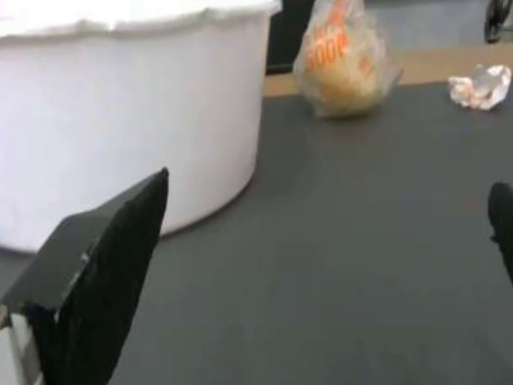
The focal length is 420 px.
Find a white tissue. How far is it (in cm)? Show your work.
Location: (480, 92)
Edges: (449, 89), (509, 86)
Size in pixels = √((509 − 449)² + (89 − 86)²) = 60 px
Physical size ≈ 5.8 cm
Depth = focal length × physical size ÷ size in pixels = 420 × 5.8 ÷ 60 = 40.6 cm
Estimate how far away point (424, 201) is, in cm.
26.4
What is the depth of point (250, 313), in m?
0.183
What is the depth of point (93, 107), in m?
0.185
